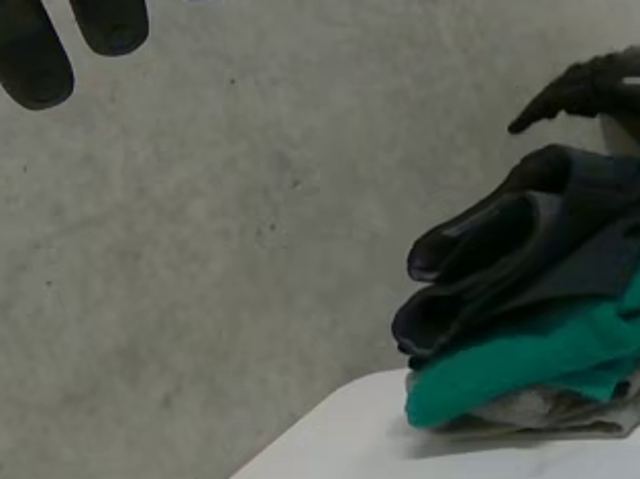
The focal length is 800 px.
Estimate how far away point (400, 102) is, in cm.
117.8
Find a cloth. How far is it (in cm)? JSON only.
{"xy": [563, 231], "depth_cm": 55.1}
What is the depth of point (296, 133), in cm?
101.0
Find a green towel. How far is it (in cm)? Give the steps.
Pixel: (581, 347)
Endpoints: (549, 313), (592, 399)
Size in pixels = √((592 − 549)² + (399 − 313)²) = 96 px
Real size ≈ 6.5 cm
Depth = focal length × real size / size in pixels = 800 × 6.5 / 96 = 54.2 cm
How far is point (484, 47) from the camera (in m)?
1.379
